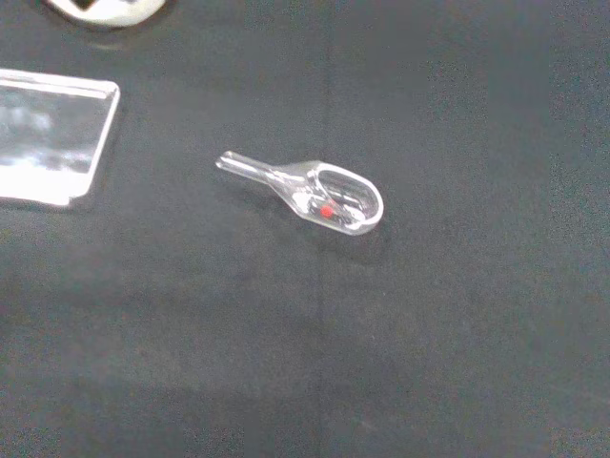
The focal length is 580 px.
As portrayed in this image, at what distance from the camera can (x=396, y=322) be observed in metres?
0.33

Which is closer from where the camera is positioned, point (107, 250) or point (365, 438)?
point (365, 438)

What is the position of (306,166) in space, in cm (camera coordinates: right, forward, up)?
(-0.1, 35.6, 3.9)

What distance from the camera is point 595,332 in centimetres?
34.2

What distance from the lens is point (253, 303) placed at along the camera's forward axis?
323 mm

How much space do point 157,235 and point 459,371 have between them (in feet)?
0.61

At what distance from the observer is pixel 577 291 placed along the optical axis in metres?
0.36

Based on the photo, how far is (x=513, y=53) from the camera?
49.3cm

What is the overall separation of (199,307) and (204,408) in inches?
2.19

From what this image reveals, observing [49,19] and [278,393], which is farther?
[49,19]

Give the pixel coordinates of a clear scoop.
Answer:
(318, 195)

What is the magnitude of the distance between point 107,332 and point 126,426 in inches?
1.99

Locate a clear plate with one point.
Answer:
(47, 138)

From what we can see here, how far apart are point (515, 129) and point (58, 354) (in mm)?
343

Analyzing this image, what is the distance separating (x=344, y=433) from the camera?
0.29m

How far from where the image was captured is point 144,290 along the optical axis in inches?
12.57

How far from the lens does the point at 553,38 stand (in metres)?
0.51

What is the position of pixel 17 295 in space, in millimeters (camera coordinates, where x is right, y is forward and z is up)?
(-152, 308, -34)

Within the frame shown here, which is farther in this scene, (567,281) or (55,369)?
(567,281)
